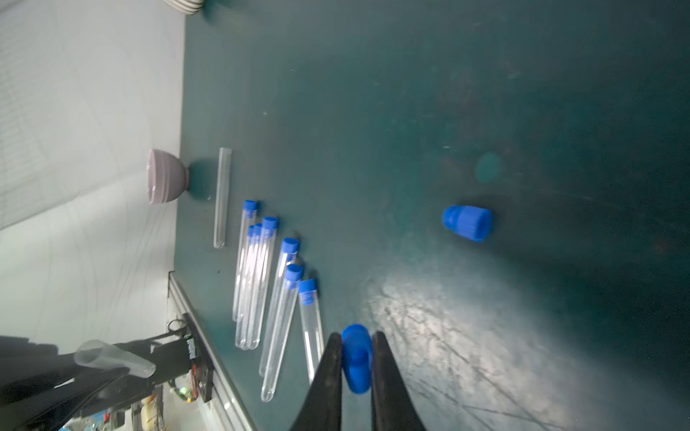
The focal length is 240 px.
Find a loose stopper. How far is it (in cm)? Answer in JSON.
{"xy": [467, 223], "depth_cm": 12.0}
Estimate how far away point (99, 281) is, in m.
0.59
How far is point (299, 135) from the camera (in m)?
0.25
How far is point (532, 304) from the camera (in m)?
0.11
